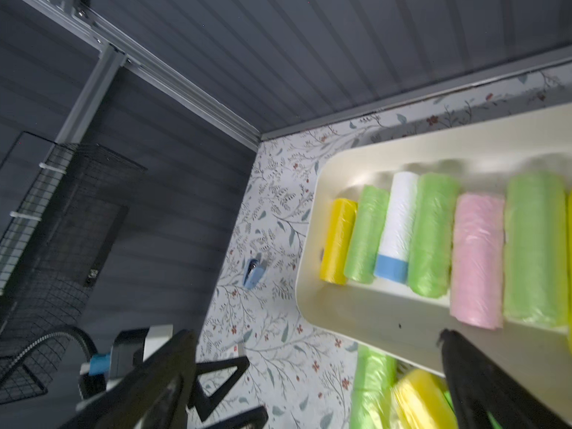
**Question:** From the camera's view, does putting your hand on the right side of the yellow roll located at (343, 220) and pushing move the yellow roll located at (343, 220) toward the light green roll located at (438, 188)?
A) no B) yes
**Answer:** A) no

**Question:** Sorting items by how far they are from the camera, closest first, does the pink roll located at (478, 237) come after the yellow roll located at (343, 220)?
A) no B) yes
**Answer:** A) no

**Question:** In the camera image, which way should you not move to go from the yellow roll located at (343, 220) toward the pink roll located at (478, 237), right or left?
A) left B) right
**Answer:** A) left

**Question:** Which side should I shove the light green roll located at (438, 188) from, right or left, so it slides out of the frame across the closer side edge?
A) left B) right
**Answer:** A) left

